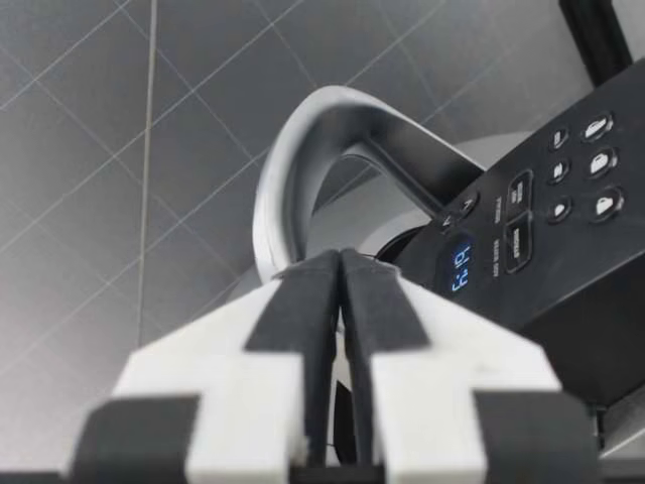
Tell me the distance from the viewpoint to point (219, 260). Use cm. Number only. Answer: 34.9
Tell me the distance from the viewpoint to point (127, 297). Use cm. Number only. Answer: 33.8
Tell me the distance from the viewpoint to point (616, 407). Use cm. Number only. Answer: 17.5
